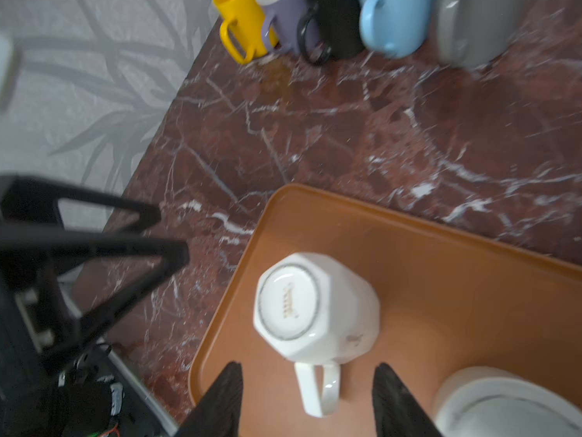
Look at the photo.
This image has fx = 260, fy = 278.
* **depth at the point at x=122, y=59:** 0.56 meters
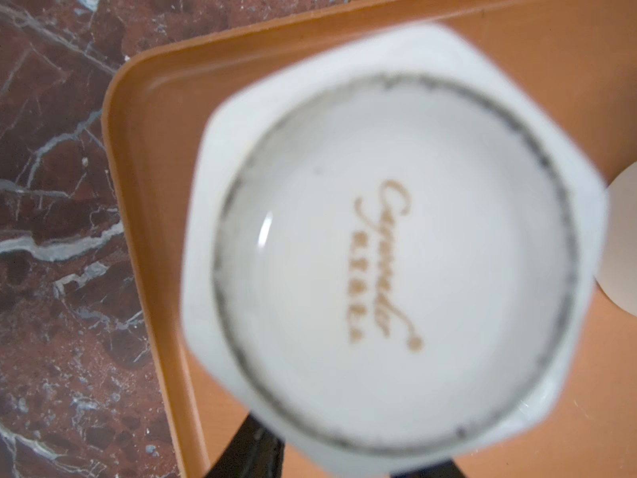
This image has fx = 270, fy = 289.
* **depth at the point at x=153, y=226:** 0.15 meters
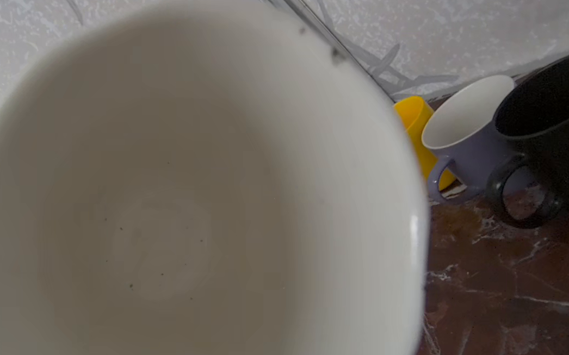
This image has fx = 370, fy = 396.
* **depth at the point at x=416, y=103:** 0.53 meters
